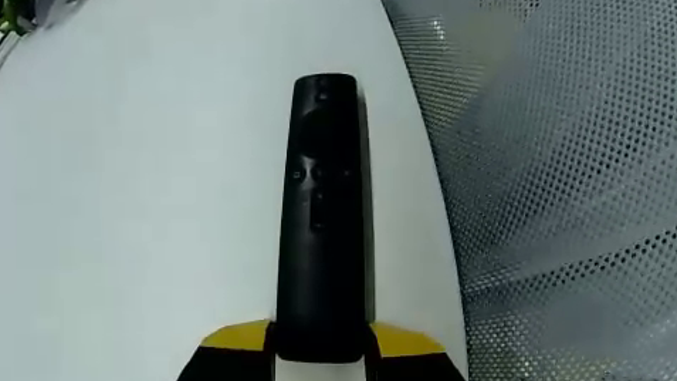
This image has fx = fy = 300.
From the image, the width of the black remote control near (320, 319) is estimated at 0.035 m.
